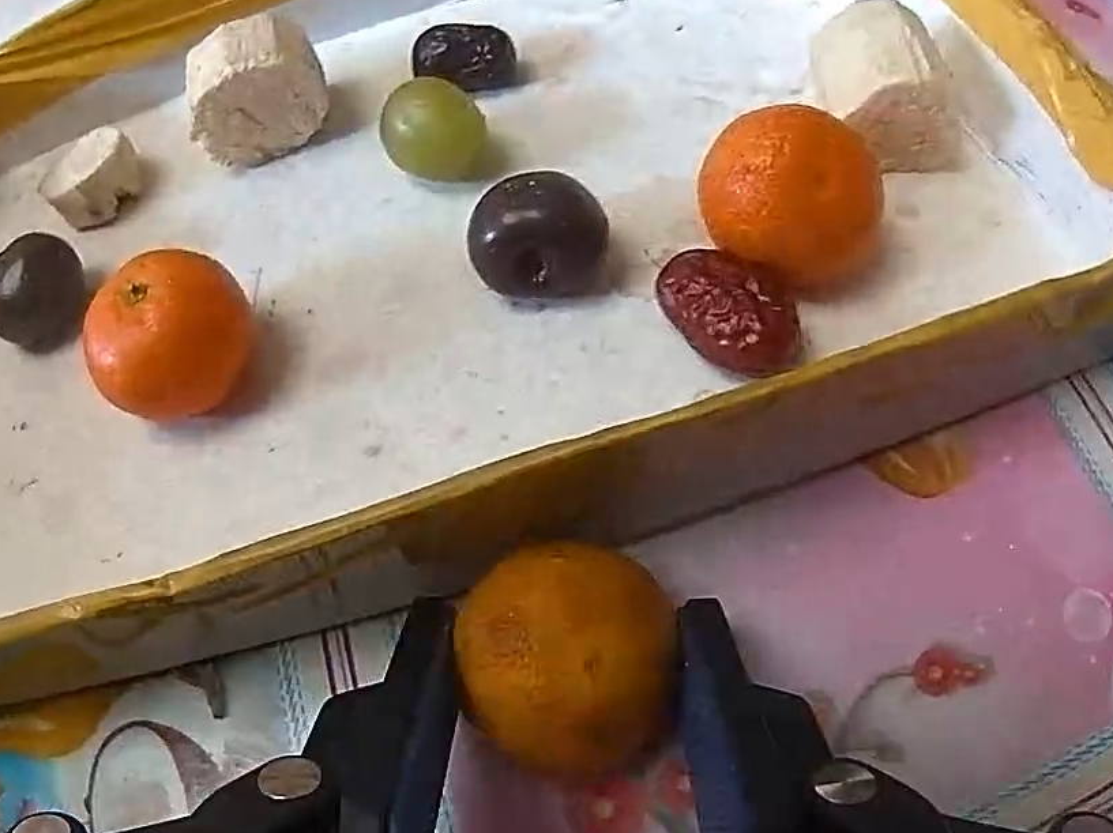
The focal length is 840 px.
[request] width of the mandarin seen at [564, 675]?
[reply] The width of the mandarin seen at [564, 675] is 0.029m.
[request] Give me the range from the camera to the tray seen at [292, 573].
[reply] As far as I can tell, the tray seen at [292, 573] is 0.107m from the camera.
